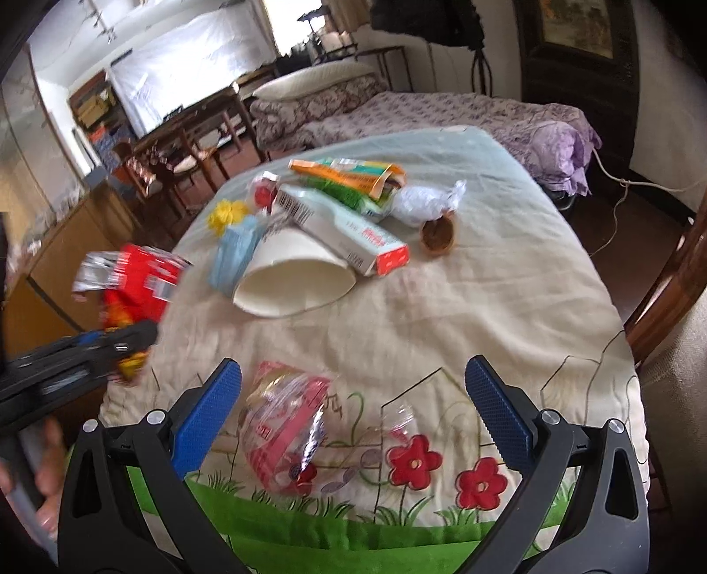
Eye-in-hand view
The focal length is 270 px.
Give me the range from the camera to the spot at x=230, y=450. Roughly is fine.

Maybe 5 inches.

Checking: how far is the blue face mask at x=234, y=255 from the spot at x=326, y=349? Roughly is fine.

It comes to 5 inches.

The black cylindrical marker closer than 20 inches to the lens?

This photo doesn't show any black cylindrical marker.

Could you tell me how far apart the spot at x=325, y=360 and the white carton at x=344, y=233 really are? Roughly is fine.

Around 3 inches.

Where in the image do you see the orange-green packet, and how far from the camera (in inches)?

x=349, y=177, 9 inches

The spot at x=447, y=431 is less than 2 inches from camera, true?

nope

